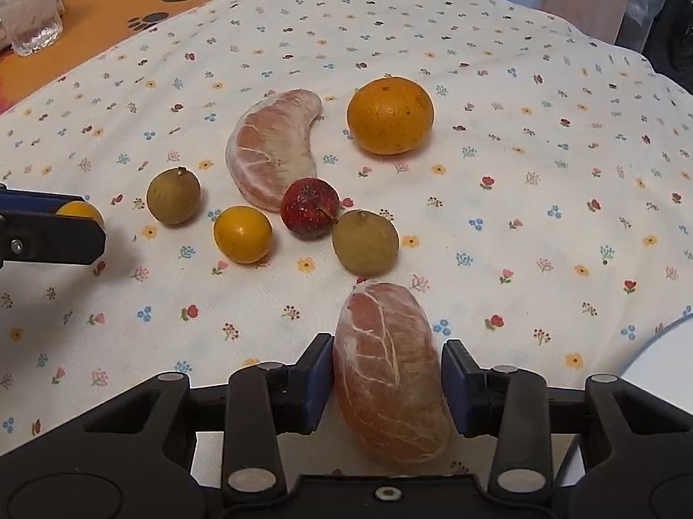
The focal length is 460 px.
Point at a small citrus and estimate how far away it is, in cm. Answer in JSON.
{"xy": [390, 115], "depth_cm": 21.9}
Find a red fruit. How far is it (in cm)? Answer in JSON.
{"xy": [311, 203], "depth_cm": 19.2}
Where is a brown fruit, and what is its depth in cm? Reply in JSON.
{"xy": [175, 190], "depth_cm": 19.4}
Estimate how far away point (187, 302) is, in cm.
18.0
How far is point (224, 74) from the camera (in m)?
0.29
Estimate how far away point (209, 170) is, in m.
0.23
